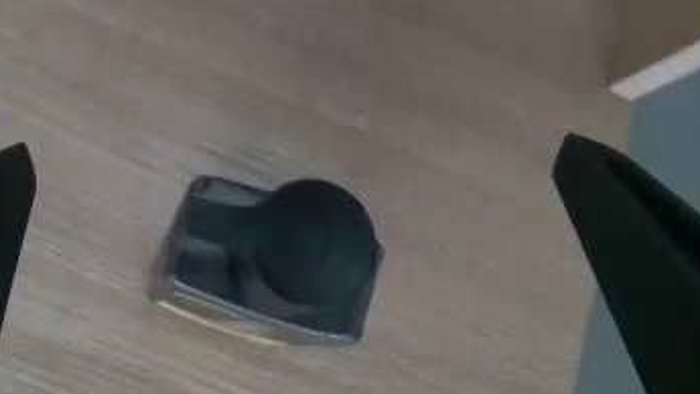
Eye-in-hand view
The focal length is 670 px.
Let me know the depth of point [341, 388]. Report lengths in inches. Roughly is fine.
about 12 in
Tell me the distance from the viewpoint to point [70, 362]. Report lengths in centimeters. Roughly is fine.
about 27 cm
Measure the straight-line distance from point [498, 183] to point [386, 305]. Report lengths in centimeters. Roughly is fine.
about 9 cm
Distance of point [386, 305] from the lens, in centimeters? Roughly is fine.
about 33 cm
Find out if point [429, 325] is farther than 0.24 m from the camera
yep
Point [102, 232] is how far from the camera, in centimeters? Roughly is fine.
about 28 cm
